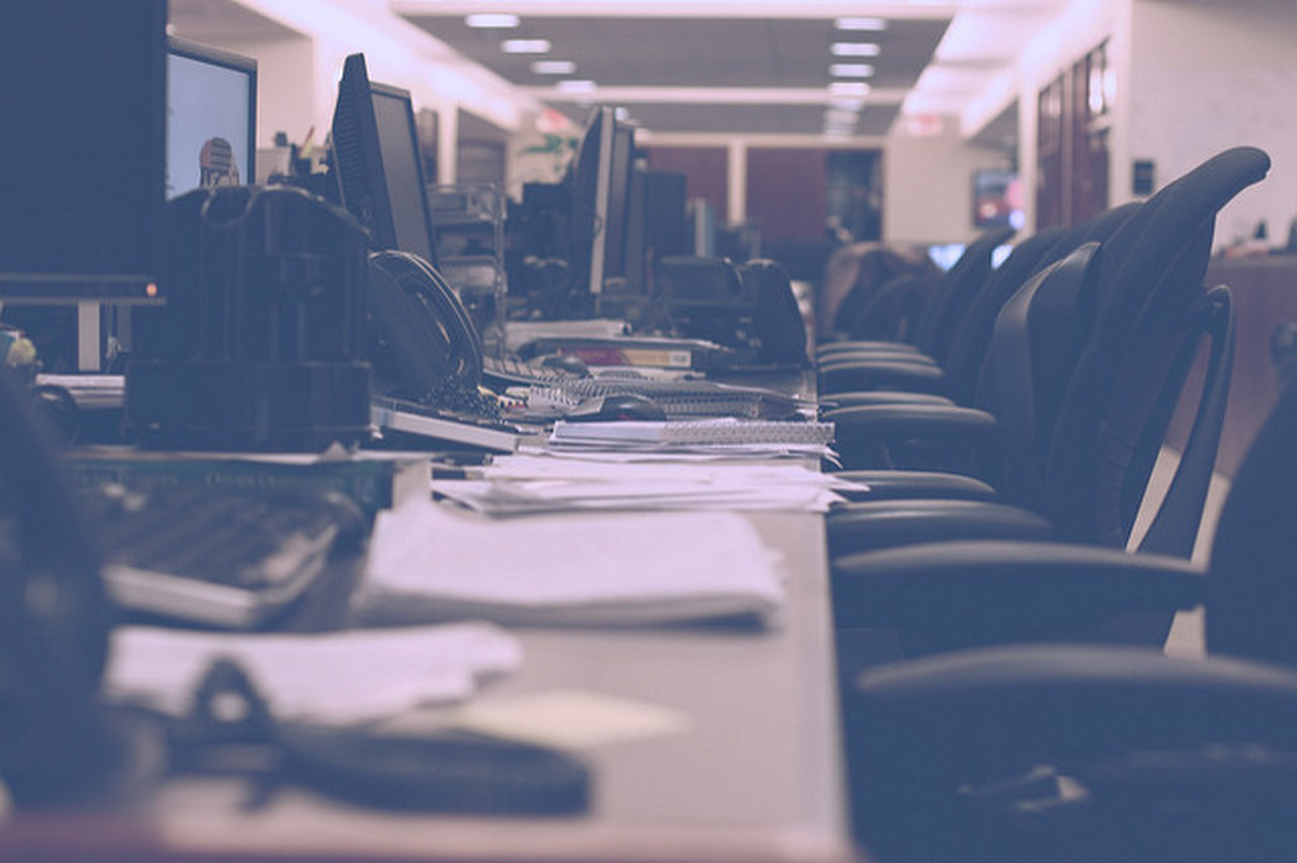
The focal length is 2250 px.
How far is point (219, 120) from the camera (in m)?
2.624
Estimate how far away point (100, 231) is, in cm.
189.3
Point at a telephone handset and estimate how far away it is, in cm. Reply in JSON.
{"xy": [418, 329], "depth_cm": 231.0}
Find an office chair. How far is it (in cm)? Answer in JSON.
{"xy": [1099, 383], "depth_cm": 209.1}
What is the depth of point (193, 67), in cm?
256.1
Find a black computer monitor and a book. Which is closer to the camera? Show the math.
Black computer monitor: at (382, 163), depth: about 258.2 cm
Book: at (258, 471), depth: about 170.4 cm
Compare the depths: 170.4 < 258.2
Closer: book
